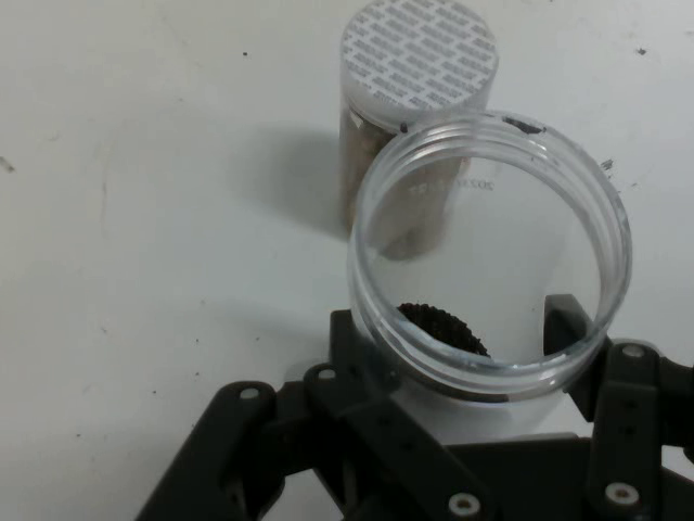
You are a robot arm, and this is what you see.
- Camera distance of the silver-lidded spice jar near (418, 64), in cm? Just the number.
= 26.0
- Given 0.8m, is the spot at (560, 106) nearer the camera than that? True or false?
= true
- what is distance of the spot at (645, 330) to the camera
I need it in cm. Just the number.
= 33.5
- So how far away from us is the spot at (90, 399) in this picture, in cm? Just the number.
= 31.3
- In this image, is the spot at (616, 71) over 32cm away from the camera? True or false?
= true
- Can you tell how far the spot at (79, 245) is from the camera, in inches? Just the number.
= 13.9
